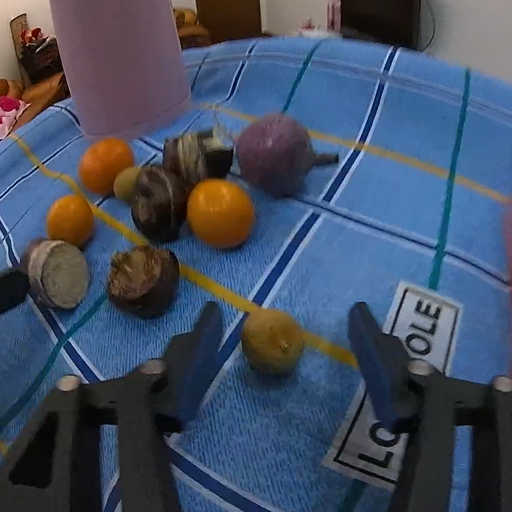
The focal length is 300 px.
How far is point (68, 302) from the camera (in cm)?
13.4
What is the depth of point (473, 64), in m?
1.07
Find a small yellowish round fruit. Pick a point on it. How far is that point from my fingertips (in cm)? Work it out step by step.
Where the fingertips would meet: pixel (286, 314), depth ~ 12.9 cm
Small yellowish round fruit: pixel (273, 339), depth ~ 10.9 cm
Forward = object depth - fingertip depth = 10.9 - 12.9 = -2.0 cm
Right of the fingertips ~ -0.5 cm
Down from the fingertips ~ 0.4 cm
Total distance = sqrt(forward**2 + right**2 + down**2) = sqrt((-2.0)**2 + (-0.5)**2 + 0.4**2) = 2.1 cm
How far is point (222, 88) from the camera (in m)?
0.31
